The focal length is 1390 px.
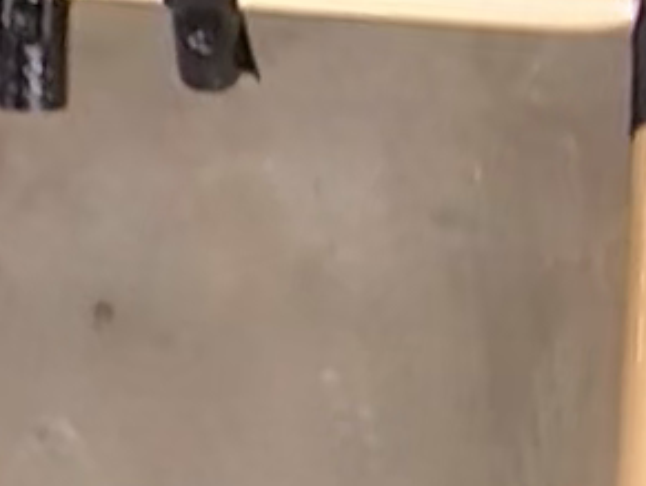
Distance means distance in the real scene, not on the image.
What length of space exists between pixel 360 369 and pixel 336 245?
0.066 metres

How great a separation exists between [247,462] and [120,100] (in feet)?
0.658

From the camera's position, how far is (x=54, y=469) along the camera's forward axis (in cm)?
64.1

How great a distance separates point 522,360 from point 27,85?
26.1cm

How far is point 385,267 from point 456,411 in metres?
0.082

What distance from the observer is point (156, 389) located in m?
0.661

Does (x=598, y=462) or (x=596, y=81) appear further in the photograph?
(x=596, y=81)

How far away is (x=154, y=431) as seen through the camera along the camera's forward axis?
0.650 metres

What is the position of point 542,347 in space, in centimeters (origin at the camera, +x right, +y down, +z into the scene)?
(10.6, 5.0, 66.1)

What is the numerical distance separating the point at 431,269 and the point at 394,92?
0.101m

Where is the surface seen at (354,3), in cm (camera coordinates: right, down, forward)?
(1.4, -10.5, 60.7)

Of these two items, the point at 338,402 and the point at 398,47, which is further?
the point at 398,47

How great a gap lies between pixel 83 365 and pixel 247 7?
0.189 metres

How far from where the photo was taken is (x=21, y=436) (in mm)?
649

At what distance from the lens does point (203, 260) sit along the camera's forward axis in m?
0.691

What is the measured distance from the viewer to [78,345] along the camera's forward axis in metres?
0.672

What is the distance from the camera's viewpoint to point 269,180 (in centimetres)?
70.5

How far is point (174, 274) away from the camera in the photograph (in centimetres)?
68.7

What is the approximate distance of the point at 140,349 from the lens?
2.201 feet

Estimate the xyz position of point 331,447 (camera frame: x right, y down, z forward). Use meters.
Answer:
(0.004, 0.095, 0.647)
